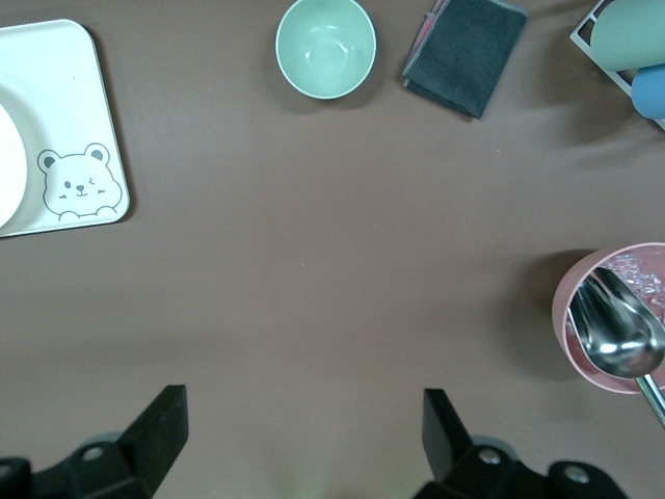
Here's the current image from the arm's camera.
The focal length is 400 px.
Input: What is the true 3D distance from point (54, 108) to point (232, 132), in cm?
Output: approx. 24.6cm
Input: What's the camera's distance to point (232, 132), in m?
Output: approx. 0.547m
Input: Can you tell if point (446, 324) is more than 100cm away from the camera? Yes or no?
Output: no
